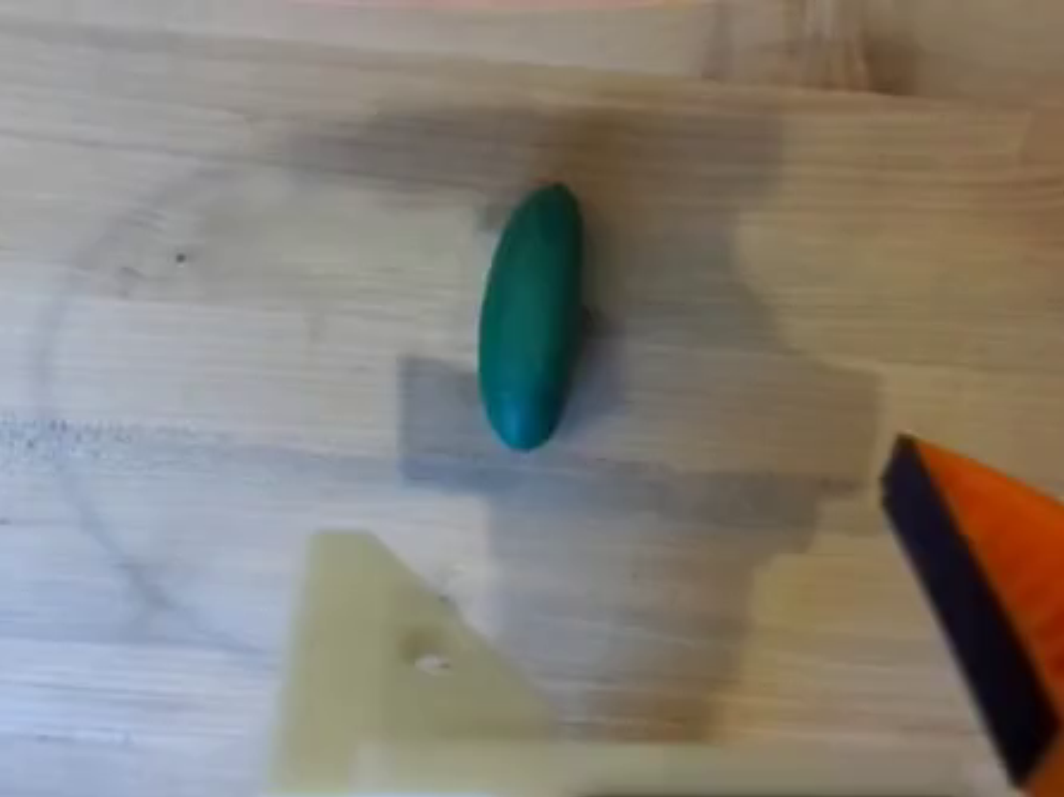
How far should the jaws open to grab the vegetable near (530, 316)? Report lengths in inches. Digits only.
1.4
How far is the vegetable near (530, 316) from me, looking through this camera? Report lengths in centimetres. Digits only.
28.6
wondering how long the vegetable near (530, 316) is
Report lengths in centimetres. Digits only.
8.9
